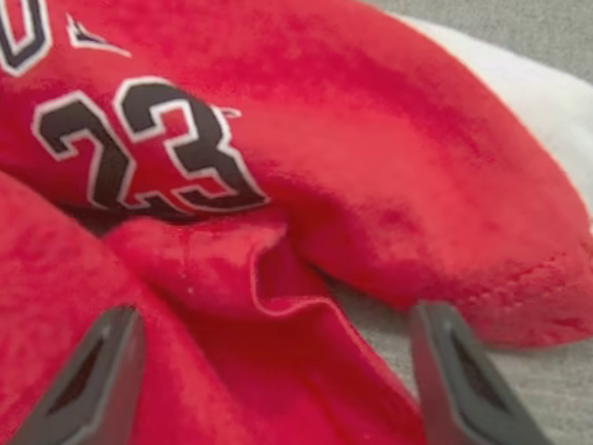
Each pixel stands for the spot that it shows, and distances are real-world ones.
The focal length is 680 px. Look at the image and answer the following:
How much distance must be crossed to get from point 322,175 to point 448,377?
39 mm

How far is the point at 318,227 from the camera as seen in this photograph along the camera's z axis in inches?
4.51

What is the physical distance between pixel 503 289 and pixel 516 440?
0.04 metres

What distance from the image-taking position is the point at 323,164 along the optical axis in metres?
0.11

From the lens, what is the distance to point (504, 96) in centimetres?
12.3

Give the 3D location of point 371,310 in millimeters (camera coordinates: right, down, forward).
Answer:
(14, 16, 126)

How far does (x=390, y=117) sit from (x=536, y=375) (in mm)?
55

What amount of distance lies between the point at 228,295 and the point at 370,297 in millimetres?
33

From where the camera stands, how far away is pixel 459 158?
119 mm

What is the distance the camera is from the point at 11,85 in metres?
0.11

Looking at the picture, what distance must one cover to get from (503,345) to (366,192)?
43 millimetres

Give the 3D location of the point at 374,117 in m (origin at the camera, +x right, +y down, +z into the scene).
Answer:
(0.014, -0.018, 0.123)

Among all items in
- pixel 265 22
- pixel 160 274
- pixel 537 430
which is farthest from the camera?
pixel 265 22

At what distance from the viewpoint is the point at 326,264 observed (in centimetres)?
11.9

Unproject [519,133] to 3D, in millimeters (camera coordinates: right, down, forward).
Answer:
(38, -15, 120)

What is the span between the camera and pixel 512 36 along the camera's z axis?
203mm

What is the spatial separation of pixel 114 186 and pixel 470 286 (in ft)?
0.20

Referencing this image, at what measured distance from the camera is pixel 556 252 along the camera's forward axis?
116 millimetres

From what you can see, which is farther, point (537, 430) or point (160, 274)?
point (160, 274)

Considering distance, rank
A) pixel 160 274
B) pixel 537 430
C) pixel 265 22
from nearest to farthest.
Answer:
pixel 537 430 < pixel 160 274 < pixel 265 22

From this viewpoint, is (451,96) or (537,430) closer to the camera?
(537,430)

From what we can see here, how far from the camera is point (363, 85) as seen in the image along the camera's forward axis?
12.4 cm
